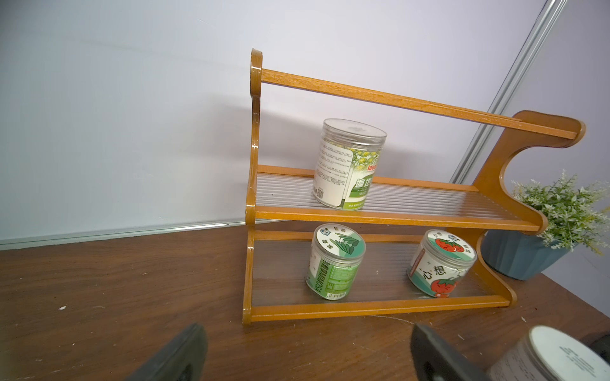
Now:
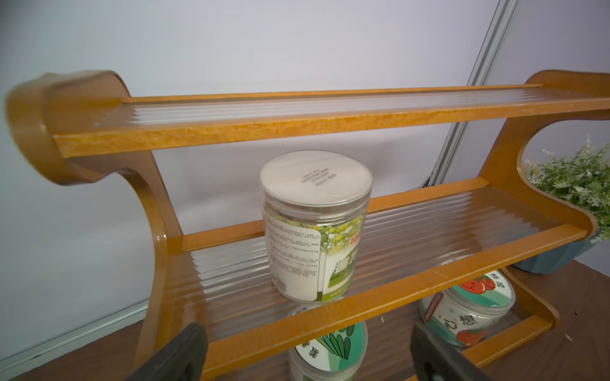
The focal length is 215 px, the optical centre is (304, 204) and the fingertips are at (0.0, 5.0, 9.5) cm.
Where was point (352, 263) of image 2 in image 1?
[367, 187]
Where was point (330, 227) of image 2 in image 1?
[359, 151]
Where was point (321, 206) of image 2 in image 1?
[357, 136]
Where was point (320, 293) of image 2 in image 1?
[343, 200]
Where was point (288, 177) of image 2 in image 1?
[340, 125]
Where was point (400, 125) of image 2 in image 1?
[406, 107]
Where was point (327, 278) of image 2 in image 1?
[349, 189]
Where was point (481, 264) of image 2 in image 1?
[451, 220]
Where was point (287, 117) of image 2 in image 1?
[350, 87]
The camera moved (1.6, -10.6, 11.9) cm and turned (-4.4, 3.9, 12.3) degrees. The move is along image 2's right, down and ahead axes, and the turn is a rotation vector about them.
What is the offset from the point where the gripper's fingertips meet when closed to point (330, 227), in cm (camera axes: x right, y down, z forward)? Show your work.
In image 1: (359, 151)
Lens distortion: small
Corrected for the turn = (359, 151) rotated by (4.4, -3.9, -12.3) degrees = (330, 125)
Parallax in y = 125 - 227 = -102 px
Pixels from centre = 125 - 204 = -79 px
Depth = (focal length * move down - pixels from centre * move ahead) / parallax = (215 * (-10.6) - (-79) * 11.9) / (-102) = (-2279 - (-940.1)) / (-102) = -1338.9 / (-102) = 13.1 cm
Right of the camera = (x - centre x) * depth / focal length = (330 - 304) * 13.1 / 215 = 1.6 cm
Down from the camera = (y - centre y) * depth / focal length = (227 - 204) * 13.1 / 215 = 1.4 cm
From the fingertips = (right, down, depth) - fingertips = (1.6, 1.4, 13.1) - (0.0, 5.0, 9.5) = (1.6, -3.6, 3.6) cm
Between the fingers? no
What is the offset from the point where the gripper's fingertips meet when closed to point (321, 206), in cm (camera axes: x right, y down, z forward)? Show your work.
In image 1: (357, 136)
Lens distortion: small, but non-square pixels can throw off triangulation
Estimated depth ≈ 13.5 cm
Right of the camera = (x - centre x) * depth / focal length = (321 - 304) * 13.5 / 215 = 1.1 cm
Down from the camera = (y - centre y) * depth / focal length = (206 - 204) * 13.5 / 215 = 0.1 cm
From the fingertips = (right, down, depth) - fingertips = (1.1, 0.1, 13.5) - (0.0, 5.0, 9.5) = (1.1, -4.9, 4.0) cm
Between the fingers? no
